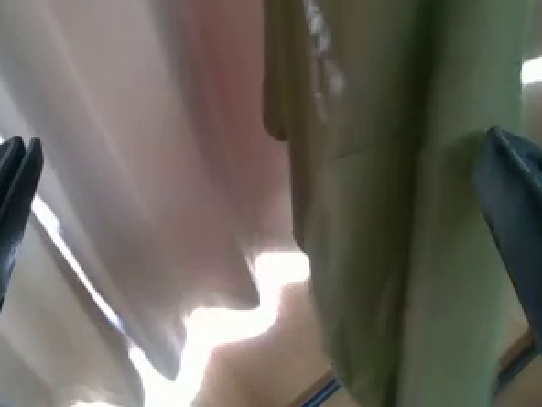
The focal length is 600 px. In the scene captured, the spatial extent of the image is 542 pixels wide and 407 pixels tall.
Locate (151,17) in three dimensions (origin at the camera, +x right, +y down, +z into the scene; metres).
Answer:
(-0.123, -0.190, 0.589)

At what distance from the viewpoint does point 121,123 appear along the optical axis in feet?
2.10

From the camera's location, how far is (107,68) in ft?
1.93

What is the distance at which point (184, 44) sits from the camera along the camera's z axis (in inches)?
24.98

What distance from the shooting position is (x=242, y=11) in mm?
657

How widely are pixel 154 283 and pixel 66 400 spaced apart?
22.6cm

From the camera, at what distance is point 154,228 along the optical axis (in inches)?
30.34

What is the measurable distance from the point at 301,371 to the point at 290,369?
0.74 inches

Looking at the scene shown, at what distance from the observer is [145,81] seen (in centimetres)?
63.0

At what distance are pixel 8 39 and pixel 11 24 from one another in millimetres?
14

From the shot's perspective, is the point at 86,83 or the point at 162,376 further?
the point at 162,376

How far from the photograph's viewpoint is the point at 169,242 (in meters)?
0.81

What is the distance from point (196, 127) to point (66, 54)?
8.01 inches

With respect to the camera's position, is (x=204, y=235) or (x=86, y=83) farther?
(x=204, y=235)

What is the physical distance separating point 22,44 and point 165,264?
0.39 m

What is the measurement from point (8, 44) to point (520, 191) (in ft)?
1.55

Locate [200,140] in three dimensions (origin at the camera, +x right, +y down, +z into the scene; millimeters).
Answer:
(-89, -80, 732)

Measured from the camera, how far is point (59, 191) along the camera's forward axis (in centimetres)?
63.6

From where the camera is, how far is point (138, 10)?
576 mm

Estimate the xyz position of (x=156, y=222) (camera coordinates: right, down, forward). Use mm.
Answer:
(-150, 24, 766)

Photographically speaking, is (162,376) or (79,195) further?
(162,376)
